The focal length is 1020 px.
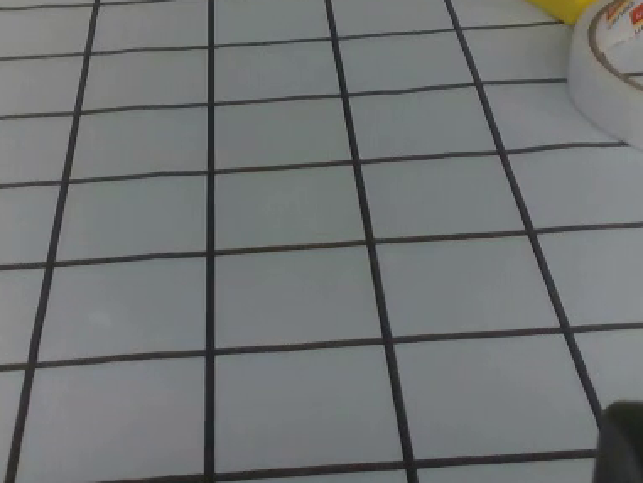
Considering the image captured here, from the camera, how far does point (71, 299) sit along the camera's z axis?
0.983 ft

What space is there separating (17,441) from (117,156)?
122mm

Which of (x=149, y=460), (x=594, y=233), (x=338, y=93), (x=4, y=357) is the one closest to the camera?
(x=149, y=460)

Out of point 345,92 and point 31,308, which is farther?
point 345,92

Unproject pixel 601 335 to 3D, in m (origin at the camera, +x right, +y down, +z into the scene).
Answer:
(0.076, 0.025, 0.284)

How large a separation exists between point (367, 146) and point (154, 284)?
0.309 ft

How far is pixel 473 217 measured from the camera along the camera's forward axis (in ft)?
1.061

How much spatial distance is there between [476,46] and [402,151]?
0.075 meters

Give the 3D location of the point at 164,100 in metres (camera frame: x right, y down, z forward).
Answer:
(-0.058, -0.052, 0.378)

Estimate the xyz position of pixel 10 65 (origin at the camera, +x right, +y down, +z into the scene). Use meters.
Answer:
(-0.122, -0.069, 0.399)

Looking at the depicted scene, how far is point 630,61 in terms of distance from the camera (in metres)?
0.389

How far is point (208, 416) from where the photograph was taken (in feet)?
0.874

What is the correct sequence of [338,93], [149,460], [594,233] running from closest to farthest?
1. [149,460]
2. [594,233]
3. [338,93]

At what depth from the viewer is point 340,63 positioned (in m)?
0.395

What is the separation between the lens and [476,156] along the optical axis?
13.65 inches

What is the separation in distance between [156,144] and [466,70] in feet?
0.397

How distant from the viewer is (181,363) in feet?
0.919

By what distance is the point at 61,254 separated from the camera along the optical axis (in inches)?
12.40

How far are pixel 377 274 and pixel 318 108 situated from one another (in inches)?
3.55

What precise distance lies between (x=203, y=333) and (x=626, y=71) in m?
0.196

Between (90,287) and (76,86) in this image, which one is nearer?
(90,287)

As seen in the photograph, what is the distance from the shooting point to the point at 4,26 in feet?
1.390
